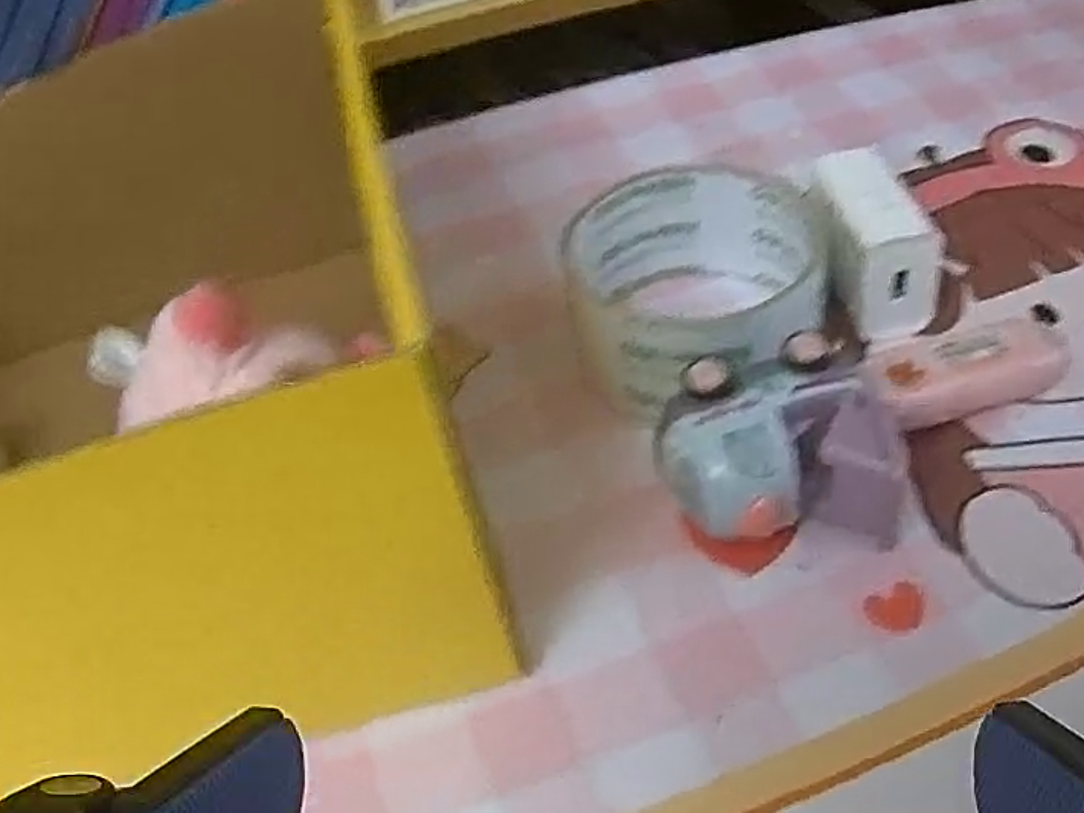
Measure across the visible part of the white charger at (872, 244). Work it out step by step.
Actual span ≈ 3.3 cm
Opposite edges: (838, 255), (934, 226)
Span in pixels = √((934 - 838)² + (255 - 226)²) = 100 px
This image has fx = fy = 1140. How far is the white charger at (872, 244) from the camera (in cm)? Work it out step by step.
Depth = focal length × actual span / span in pixels = 1140 × 3.3 / 100 = 37.6 cm
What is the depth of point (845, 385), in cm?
31.3
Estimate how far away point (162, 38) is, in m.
0.35
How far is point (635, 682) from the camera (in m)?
0.30
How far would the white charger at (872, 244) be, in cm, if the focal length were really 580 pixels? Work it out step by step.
Depth = focal length × actual span / span in pixels = 580 × 3.3 / 100 = 19.1 cm
